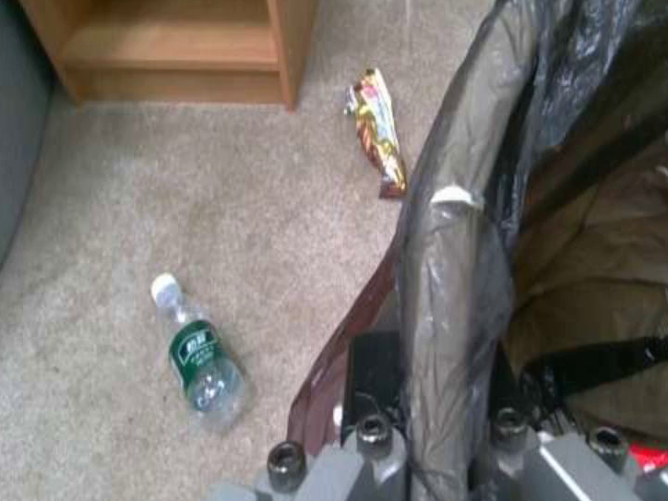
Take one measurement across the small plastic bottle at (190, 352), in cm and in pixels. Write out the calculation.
Actual size ≈ 5.6 cm
Edge pixels: (171, 361), (217, 342)
Apparent size = sqrt((217 - 171)^2 + (361 - 342)^2) = 50 px
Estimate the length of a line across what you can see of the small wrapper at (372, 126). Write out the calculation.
Actual size ≈ 19.3 cm
Edge pixels: (362, 76), (387, 198)
Apparent size = sqrt((387 - 362)^2 + (198 - 76)^2) = 125 px
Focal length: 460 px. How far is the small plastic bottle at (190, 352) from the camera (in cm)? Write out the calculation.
Distance from the camera = focal length * actual size / apparent size = 460 * 5.6 / 50 = 51.5 cm
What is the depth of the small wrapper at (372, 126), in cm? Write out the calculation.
Distance from the camera = focal length * actual size / apparent size = 460 * 19.3 / 125 = 71.0 cm
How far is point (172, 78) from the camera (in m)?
0.791
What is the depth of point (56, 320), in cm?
63.0
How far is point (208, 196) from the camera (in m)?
0.713
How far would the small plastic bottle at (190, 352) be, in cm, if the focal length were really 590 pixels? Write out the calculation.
Distance from the camera = focal length * actual size / apparent size = 590 * 5.6 / 50 = 66.1 cm
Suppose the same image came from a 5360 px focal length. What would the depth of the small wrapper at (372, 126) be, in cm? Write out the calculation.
Distance from the camera = focal length * actual size / apparent size = 5360 * 19.3 / 125 = 827.6 cm
